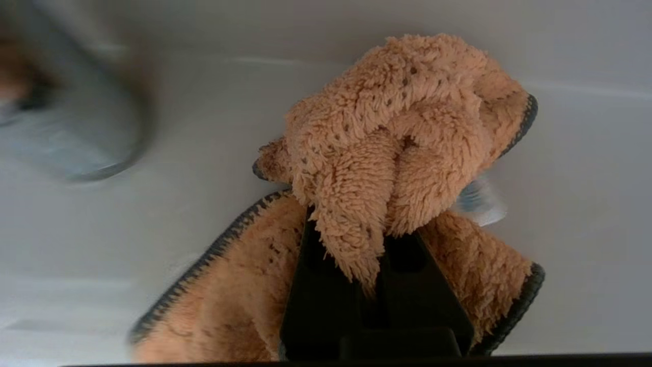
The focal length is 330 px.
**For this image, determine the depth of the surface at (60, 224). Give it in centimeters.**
about 14.2 cm

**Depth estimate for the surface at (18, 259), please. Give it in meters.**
about 0.138 m

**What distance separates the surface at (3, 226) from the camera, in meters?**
about 0.138 m

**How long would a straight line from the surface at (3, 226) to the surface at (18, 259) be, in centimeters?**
about 1.5 cm

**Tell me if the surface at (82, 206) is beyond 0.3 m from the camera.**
nope

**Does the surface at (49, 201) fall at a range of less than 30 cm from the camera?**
yep

